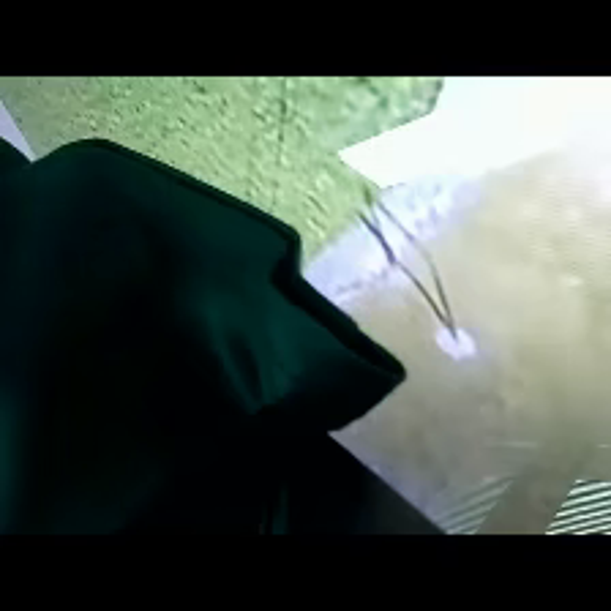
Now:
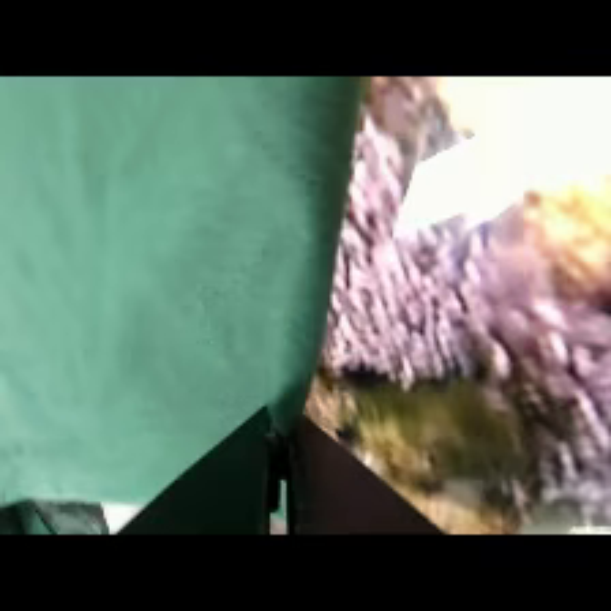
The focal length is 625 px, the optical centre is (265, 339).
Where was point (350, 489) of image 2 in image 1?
on the gripper
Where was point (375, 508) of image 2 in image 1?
on the gripper
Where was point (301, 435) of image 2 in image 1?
on the gripper
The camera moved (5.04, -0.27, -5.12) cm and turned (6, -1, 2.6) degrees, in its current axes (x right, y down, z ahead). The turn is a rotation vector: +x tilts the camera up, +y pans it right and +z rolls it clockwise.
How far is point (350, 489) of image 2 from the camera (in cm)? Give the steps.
Same point in image 1: it moves with the camera, so can't triangulate
Depth ≈ 13.9 cm
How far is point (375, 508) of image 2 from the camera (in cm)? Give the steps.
Same point in image 1: it moves with the camera, so can't triangulate
Depth ≈ 13.1 cm
